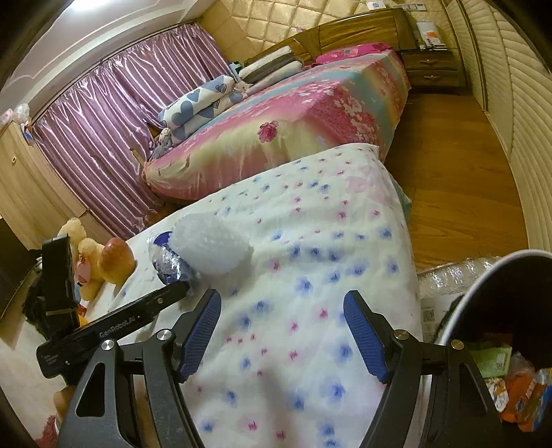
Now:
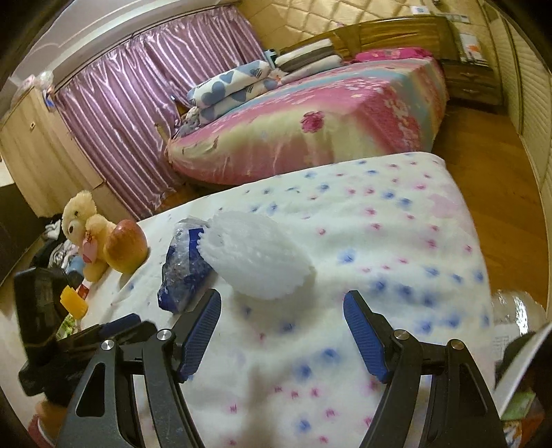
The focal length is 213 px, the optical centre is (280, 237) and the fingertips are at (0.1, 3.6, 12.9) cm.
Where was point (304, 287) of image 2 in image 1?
[244, 262]
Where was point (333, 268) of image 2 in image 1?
[265, 245]
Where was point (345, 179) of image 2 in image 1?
[282, 178]
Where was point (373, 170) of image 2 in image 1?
[305, 166]
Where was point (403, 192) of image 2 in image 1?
[325, 179]
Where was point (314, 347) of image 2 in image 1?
[251, 302]
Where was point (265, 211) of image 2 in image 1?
[222, 213]
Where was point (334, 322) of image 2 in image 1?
[264, 282]
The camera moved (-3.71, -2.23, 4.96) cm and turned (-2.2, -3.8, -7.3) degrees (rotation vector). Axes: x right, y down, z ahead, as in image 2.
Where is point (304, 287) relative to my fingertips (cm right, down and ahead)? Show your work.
Same point in image 1: (244, 262)
Lens distortion: small
Corrected for the turn = (244, 262) rotated by (2.2, 3.8, 7.3) degrees = (256, 250)
Disparity in x = 256 - 304 = -48 px
Pixels from centre = 256 - 280 = -24 px
Depth = (focal length × move right - pixels from centre × move ahead) / disparity = (213 × (-3.71) - (-24) × 4.96) / (-48) = (-790.23 - (-119.04)) / (-48) = -671.19 / (-48) = 14.0 cm
Right of the camera = (x - centre x) × depth / focal length = (304 - 280) × 14.0 / 213 = 1.6 cm
Down from the camera = (y - centre y) × depth / focal length = (287 - 237) × 14.0 / 213 = 3.3 cm
From the fingertips = (right, down, depth) - fingertips = (1.6, 3.3, 14.0) - (0.1, 3.6, 12.9) = (1.5, -0.3, 1.1) cm
Is that point where the fingertips would close? maybe
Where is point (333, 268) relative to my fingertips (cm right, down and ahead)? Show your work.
Same point in image 1: (265, 245)
Lens distortion: small
Corrected for the turn = (265, 245) rotated by (2.2, 3.8, 7.3) degrees = (279, 236)
Disparity in x = 279 - 333 = -54 px
Pixels from centre = 279 - 280 = -1 px
Depth = (focal length × move right - pixels from centre × move ahead) / disparity = (213 × (-3.71) - (-1) × 4.96) / (-54) = (-790.23 - (-4.96)) / (-54) = -785.27 / (-54) = 14.5 cm
Right of the camera = (x - centre x) × depth / focal length = (333 - 280) × 14.5 / 213 = 3.6 cm
Down from the camera = (y - centre y) × depth / focal length = (268 - 237) × 14.5 / 213 = 2.1 cm
From the fingertips = (right, down, depth) - fingertips = (3.6, 2.1, 14.5) - (0.1, 3.6, 12.9) = (3.5, -1.5, 1.6) cm
Is that point where the fingertips would close? no
